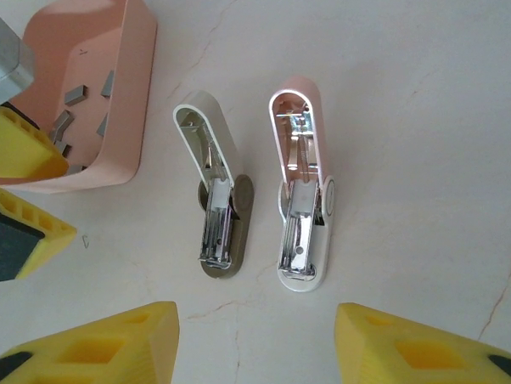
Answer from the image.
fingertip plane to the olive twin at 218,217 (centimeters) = 11
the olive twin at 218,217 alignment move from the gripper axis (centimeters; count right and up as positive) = [-2, -3]
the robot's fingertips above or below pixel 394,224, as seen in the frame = below
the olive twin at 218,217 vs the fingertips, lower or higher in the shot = higher
